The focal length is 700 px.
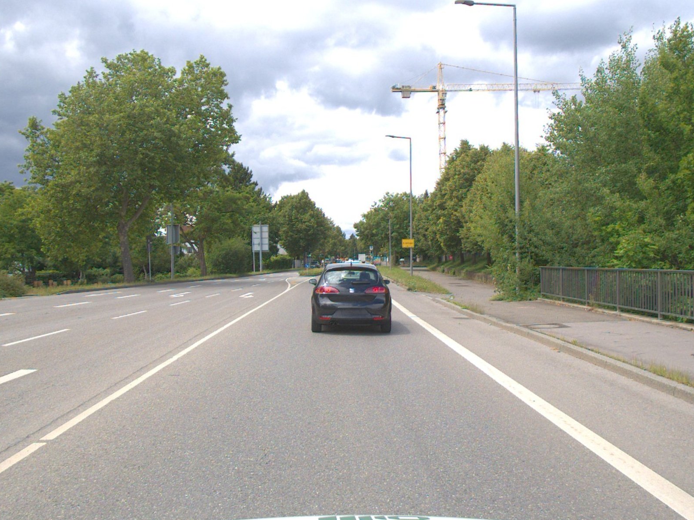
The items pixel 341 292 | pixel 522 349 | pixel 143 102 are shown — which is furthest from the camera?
pixel 143 102

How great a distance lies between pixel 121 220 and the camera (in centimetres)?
4522

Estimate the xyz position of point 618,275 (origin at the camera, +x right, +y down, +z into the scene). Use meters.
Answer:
(6.57, 0.36, 17.10)

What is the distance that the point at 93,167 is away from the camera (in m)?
42.9

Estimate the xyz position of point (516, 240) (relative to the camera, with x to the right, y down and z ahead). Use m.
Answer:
(5.96, -0.65, 24.74)

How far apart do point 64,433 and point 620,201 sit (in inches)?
615

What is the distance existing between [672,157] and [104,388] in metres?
16.3

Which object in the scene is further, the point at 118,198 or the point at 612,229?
the point at 118,198

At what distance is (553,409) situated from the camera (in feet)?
24.2

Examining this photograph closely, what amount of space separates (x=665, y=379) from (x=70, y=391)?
7.11 metres

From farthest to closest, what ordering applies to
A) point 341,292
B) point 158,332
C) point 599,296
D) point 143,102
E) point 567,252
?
1. point 143,102
2. point 567,252
3. point 599,296
4. point 158,332
5. point 341,292

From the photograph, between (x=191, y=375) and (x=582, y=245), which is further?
(x=582, y=245)

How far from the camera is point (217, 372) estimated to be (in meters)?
9.73

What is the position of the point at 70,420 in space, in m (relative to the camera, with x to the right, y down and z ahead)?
(-2.69, 1.49, 6.81)

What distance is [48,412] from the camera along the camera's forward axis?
7.14 m

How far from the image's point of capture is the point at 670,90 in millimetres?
17631

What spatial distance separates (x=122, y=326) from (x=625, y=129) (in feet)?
49.6

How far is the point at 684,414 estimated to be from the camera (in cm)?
708

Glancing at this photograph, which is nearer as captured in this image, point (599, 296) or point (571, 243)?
point (599, 296)

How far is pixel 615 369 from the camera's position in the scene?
9.78 metres

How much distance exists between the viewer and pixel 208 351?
11941 mm

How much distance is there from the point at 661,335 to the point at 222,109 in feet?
129

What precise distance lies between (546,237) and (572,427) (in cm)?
1697
